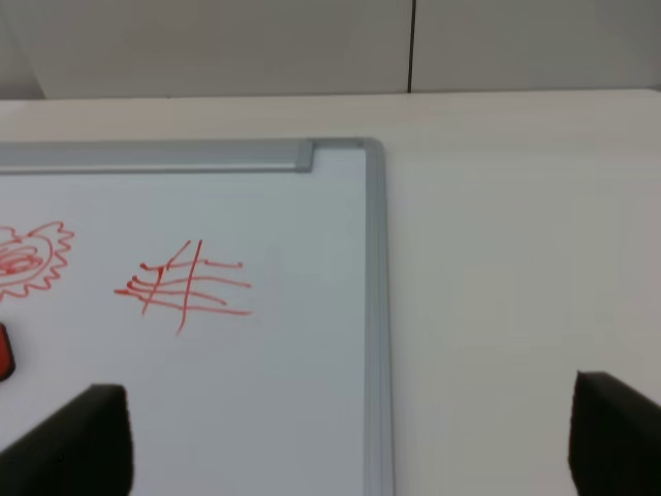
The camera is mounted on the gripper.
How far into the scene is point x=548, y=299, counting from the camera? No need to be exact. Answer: approx. 47 cm
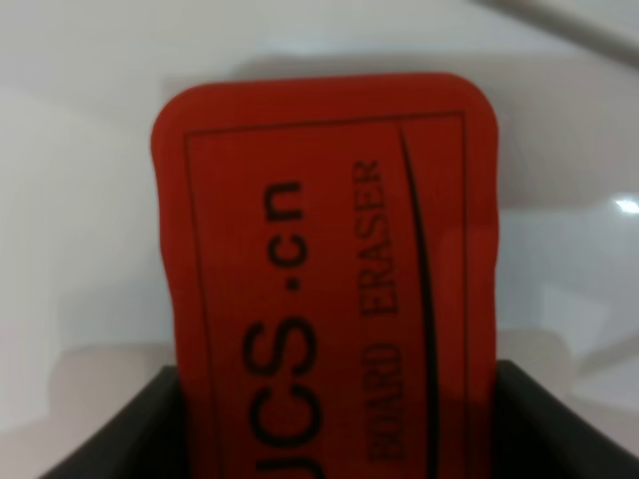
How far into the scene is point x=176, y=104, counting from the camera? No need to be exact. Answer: approx. 9 cm
